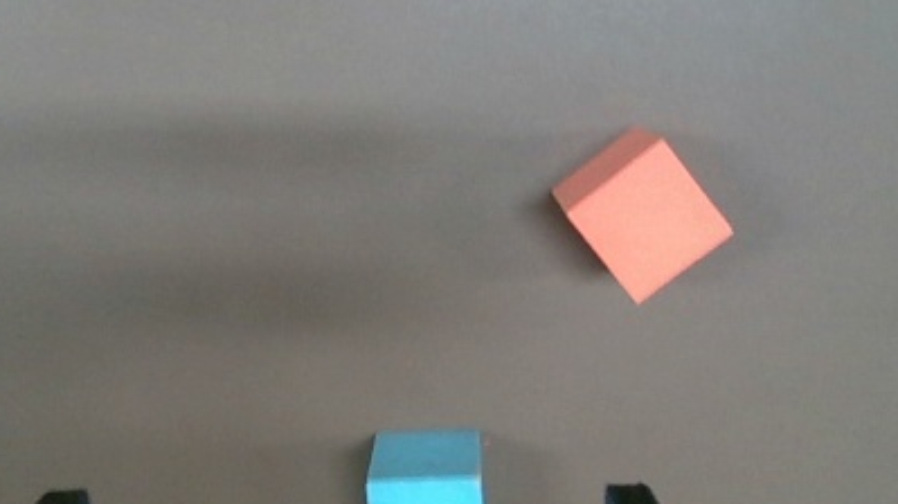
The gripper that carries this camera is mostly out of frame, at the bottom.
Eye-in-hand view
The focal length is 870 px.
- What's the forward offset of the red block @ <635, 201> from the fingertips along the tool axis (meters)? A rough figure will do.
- About 0.26 meters.
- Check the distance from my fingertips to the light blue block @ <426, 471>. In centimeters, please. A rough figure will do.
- About 33 centimeters straight-line.
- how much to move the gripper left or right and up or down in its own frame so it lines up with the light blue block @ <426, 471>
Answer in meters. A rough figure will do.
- Move 0.02 meters right and 0.13 meters down.
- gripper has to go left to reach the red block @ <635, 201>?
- no
